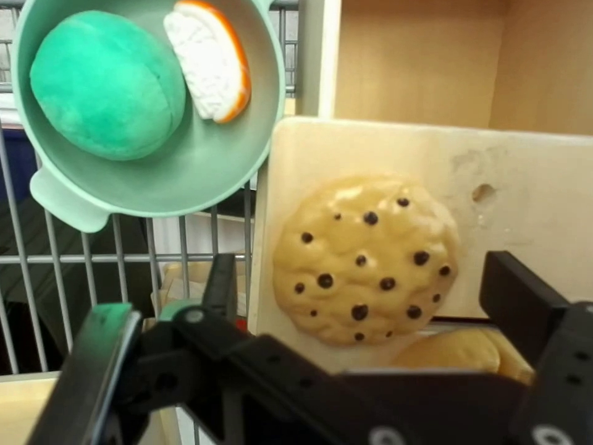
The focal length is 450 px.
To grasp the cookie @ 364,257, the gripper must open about six centimetres.
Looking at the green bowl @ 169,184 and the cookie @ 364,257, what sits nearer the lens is the cookie.
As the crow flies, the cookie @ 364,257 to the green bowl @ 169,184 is thirteen centimetres.
